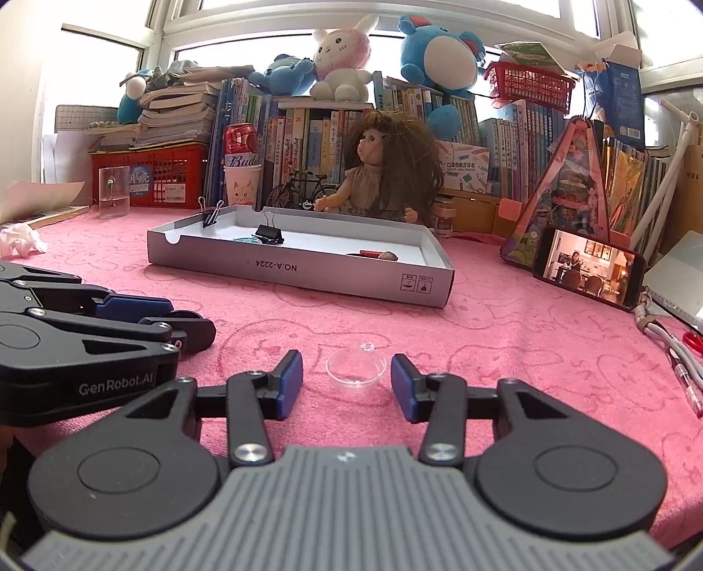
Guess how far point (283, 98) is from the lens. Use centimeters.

63

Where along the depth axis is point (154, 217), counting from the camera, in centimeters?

55

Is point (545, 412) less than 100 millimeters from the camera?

Yes

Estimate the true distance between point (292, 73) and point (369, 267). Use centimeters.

59

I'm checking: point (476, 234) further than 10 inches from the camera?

Yes

